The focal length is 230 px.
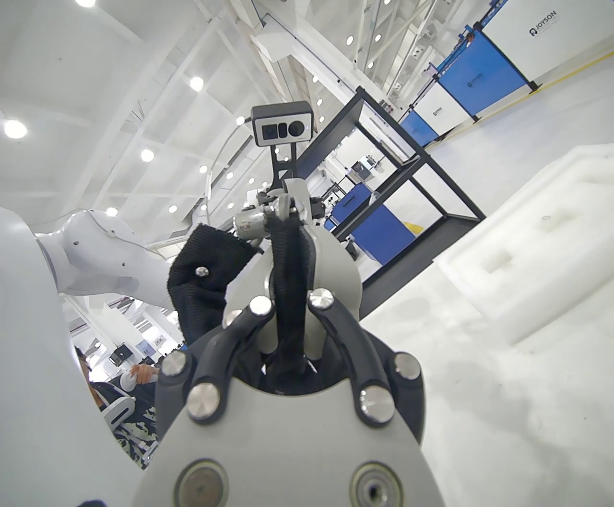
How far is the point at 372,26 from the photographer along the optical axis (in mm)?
4876

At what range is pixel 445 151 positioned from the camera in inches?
169.59

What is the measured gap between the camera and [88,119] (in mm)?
3388

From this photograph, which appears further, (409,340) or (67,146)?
(67,146)

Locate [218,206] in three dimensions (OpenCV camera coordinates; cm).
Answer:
(-240.5, -111.7, 674.1)

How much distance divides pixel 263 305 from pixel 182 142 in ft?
19.296

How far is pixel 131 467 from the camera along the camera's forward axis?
239 mm

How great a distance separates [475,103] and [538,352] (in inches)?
200.32

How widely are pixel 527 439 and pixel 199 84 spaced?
5650 millimetres

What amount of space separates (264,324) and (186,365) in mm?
27

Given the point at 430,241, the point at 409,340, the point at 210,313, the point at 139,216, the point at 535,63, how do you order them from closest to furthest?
the point at 210,313 < the point at 409,340 < the point at 430,241 < the point at 535,63 < the point at 139,216

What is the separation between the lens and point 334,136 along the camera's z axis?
37.25 inches

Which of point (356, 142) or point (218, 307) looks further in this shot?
point (356, 142)

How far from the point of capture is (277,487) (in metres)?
0.044

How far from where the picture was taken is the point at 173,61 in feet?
12.123

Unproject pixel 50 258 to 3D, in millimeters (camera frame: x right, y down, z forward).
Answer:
(-314, 18, 273)

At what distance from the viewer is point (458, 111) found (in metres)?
4.113

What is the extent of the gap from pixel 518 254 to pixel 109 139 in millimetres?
5097

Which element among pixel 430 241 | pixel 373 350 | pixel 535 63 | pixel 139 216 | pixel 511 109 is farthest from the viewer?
pixel 139 216

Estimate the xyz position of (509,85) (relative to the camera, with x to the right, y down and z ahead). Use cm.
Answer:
(303.2, -228.6, 300.9)

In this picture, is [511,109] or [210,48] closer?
[511,109]

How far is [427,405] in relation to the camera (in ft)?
0.908

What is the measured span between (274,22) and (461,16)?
3783mm
